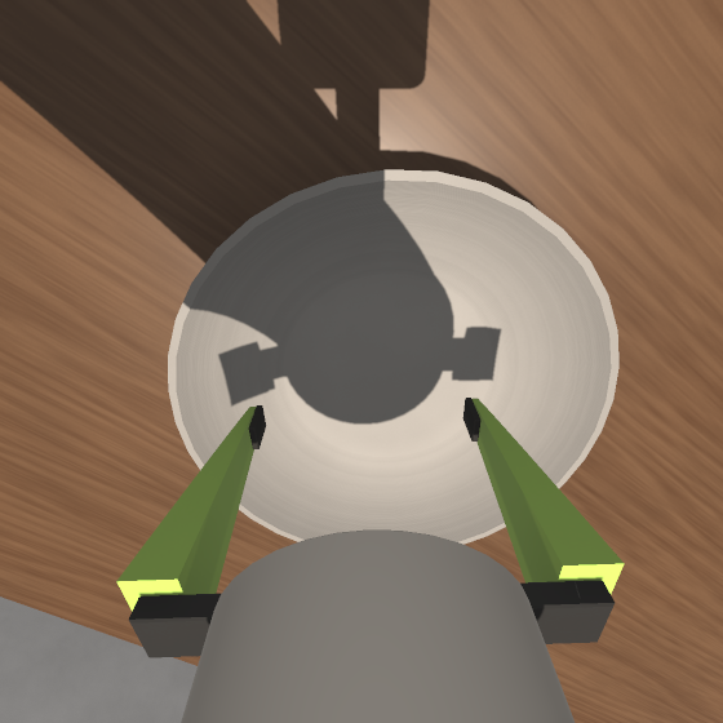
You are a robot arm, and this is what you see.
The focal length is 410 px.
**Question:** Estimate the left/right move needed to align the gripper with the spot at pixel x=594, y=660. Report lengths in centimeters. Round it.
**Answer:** right: 18

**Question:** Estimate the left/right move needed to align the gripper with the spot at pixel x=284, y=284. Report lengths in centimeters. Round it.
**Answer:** left: 3

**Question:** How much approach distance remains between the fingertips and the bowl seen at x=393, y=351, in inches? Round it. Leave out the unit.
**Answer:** 1

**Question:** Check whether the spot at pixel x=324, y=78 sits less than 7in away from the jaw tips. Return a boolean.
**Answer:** True

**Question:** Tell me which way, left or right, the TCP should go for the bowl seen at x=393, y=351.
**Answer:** right

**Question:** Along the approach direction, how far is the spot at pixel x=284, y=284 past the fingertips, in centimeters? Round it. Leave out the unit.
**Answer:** 2

